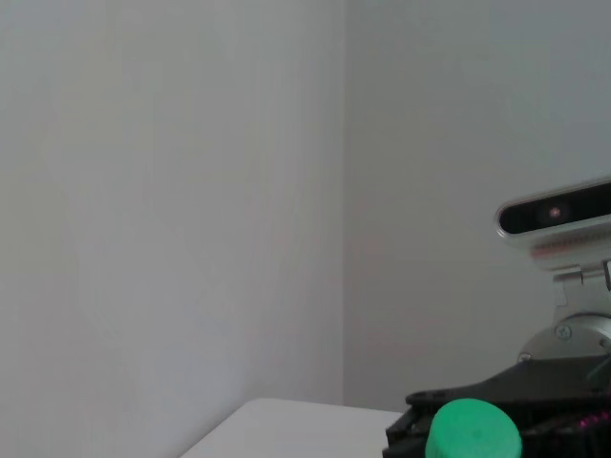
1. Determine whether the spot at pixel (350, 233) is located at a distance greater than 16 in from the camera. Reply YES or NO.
YES
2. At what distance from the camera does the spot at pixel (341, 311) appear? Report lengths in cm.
about 100.1 cm
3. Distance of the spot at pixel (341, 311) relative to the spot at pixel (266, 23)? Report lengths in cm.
about 49.2 cm
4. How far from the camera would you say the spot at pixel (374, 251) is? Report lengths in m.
about 0.963 m
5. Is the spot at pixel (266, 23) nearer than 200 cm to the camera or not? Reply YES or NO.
YES
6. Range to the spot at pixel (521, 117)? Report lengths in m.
about 0.853 m
